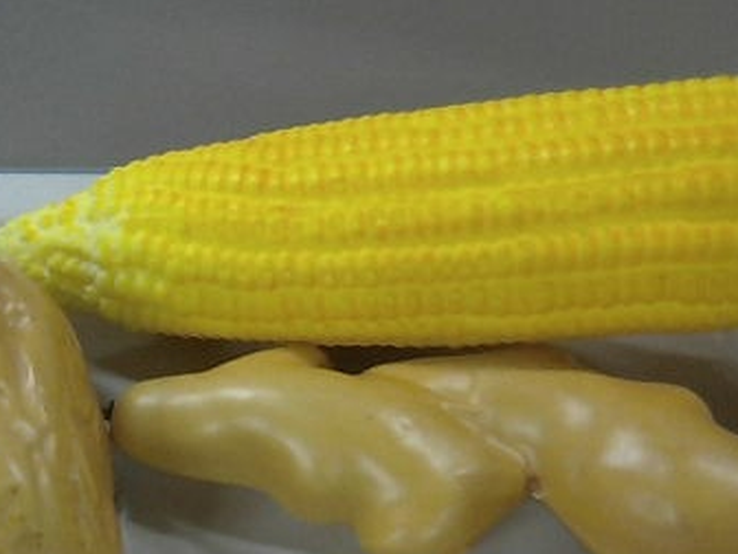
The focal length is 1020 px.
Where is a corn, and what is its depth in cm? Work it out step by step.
Position in the image: (701, 203)
Endpoints: (460, 107), (481, 341)
Apparent size = sqrt((481 - 460)**2 + (341 - 107)**2) = 235 px
Actual size ~ 4.5 cm
Depth = focal length * actual size / apparent size = 1020 * 4.5 / 235 = 19.5 cm
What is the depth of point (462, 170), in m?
0.19
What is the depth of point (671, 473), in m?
0.18
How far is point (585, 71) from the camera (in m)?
0.31
